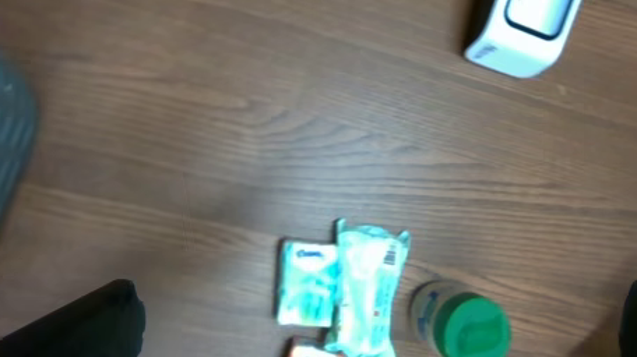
How wide is the green packet at pixel 309,258 from the gripper's point of view? Roughly is fine. Spell it out. five centimetres
How long is the green packet at pixel 309,258, measured along its longest visible side? Roughly is fine. Spell it out. eight centimetres
How much distance separates the camera from the green packet at pixel 309,258? Roughly is fine. Spell it out. forty-two centimetres
